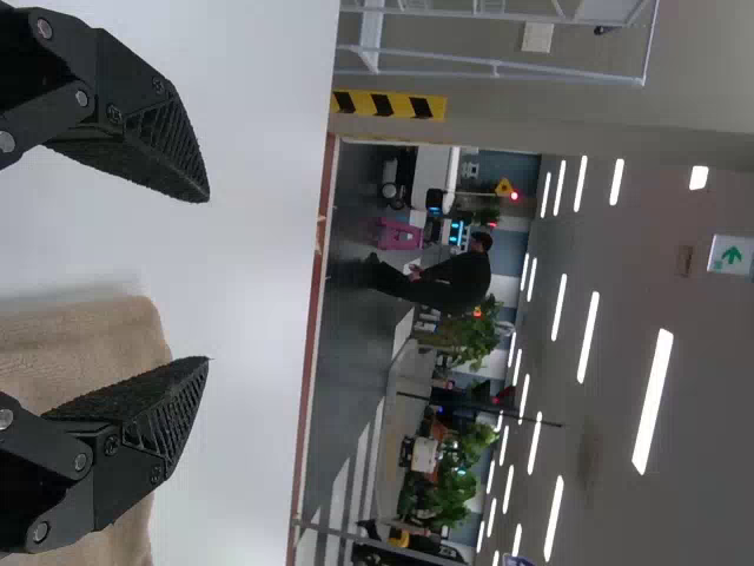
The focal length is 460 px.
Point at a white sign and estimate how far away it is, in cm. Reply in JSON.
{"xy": [732, 254], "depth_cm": 275.6}
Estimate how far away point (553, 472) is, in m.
7.43
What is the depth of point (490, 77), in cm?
195.2
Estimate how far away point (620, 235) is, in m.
5.64
